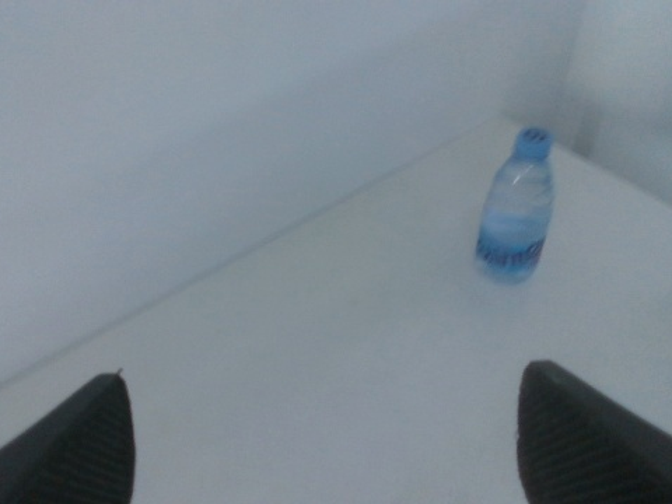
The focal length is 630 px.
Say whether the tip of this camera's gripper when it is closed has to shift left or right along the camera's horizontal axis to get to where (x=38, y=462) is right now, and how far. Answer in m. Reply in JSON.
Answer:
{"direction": "left", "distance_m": 0.038}

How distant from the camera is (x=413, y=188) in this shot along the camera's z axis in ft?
2.609

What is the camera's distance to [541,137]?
0.577m

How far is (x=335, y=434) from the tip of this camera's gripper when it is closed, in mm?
457

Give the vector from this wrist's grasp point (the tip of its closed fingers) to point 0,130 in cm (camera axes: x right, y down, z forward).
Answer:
(-25.1, -12.0, 35.1)

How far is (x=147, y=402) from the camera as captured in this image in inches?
23.14

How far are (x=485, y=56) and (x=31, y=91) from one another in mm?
549

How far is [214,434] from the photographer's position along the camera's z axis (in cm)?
56.1

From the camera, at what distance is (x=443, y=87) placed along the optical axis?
0.787 metres

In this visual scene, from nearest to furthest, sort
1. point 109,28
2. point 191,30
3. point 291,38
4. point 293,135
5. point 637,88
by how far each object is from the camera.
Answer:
point 109,28 < point 191,30 < point 291,38 < point 293,135 < point 637,88

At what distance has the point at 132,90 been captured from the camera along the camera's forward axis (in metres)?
0.520

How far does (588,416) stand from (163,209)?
56.1 centimetres

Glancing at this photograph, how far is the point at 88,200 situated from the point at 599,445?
0.535 meters

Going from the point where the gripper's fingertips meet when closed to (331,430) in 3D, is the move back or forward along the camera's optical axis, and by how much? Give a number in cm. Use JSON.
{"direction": "forward", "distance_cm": 44.0}

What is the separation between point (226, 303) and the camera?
672 millimetres

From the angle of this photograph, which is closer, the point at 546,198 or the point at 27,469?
the point at 27,469

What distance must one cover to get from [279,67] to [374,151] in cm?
20.3

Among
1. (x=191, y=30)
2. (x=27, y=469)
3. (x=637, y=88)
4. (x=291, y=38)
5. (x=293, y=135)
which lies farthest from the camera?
(x=637, y=88)

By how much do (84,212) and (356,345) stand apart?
0.283 meters

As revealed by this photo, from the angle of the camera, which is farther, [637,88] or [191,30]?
[637,88]

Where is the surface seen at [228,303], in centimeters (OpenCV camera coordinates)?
(-11.4, 5.5, 67.1)

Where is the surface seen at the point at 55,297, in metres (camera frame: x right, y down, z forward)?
(-0.265, 0.043, 0.589)

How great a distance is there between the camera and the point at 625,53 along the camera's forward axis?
892 mm

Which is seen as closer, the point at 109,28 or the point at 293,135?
the point at 109,28

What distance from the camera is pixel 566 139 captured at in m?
1.042

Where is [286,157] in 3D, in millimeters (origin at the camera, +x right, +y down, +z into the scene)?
(-54, -102, 681)

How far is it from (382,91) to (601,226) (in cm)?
29.0
